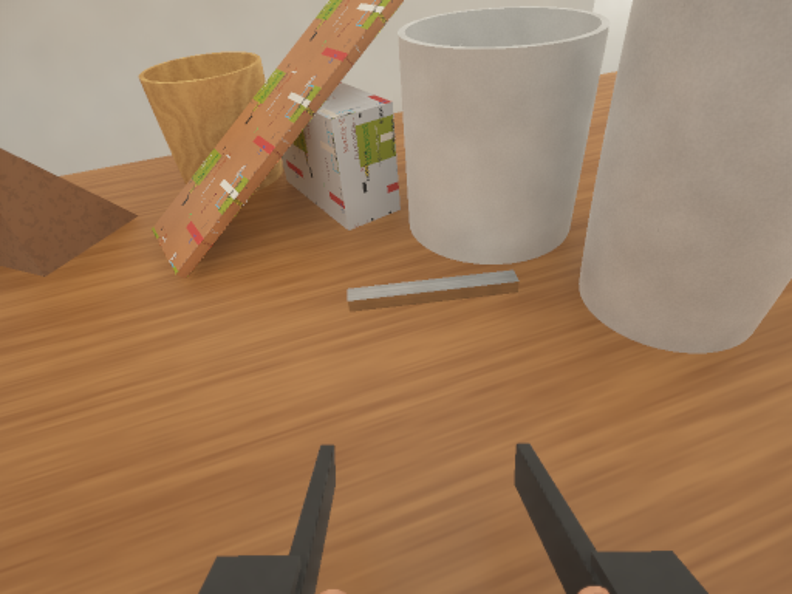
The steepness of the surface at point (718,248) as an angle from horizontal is 88 deg.
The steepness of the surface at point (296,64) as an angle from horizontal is 35 deg.
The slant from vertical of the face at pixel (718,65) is 0 deg.
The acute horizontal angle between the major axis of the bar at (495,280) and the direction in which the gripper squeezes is 4 deg.
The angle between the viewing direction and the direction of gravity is 50 deg.
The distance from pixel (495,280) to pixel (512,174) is 5 cm.
